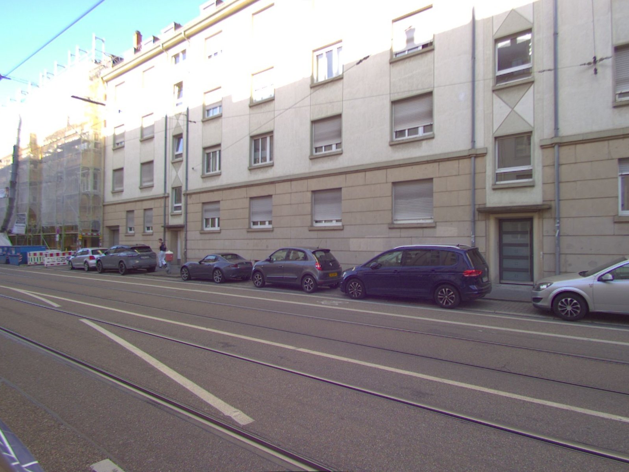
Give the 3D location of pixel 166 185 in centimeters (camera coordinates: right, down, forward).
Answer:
(-975, -325, 2567)

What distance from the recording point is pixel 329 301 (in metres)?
11.4

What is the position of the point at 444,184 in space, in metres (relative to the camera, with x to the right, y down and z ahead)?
(4.76, -1.83, 14.40)

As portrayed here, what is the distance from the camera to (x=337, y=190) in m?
17.5

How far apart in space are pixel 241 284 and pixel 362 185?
6473 mm

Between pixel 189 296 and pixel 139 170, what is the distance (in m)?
19.5

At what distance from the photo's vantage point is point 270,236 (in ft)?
64.7

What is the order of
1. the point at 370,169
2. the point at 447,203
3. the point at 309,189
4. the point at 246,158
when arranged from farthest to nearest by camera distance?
the point at 246,158, the point at 309,189, the point at 370,169, the point at 447,203

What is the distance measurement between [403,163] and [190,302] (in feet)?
31.1

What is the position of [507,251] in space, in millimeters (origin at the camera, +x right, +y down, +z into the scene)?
(6628, 512, 13581)

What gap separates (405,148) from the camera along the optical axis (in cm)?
1537

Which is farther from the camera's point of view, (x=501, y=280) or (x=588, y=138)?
(x=501, y=280)

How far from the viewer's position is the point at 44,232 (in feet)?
128

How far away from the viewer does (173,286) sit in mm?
15379

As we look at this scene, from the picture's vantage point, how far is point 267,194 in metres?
19.9

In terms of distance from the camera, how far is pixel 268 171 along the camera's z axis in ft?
65.6

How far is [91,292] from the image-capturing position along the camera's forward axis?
12.8m

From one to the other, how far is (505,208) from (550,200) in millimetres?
1270

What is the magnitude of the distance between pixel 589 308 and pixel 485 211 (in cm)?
542

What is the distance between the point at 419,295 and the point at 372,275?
147 cm

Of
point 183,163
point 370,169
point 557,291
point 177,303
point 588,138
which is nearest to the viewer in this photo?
point 557,291

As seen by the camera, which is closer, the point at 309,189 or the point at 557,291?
the point at 557,291
